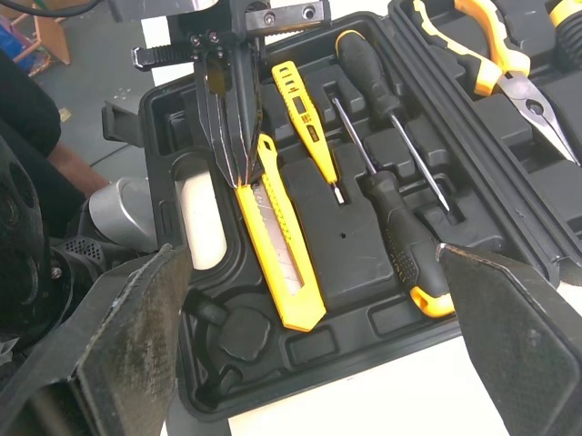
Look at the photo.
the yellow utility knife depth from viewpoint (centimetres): 20
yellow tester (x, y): 306,118
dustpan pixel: Not in frame.
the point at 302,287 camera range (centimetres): 19
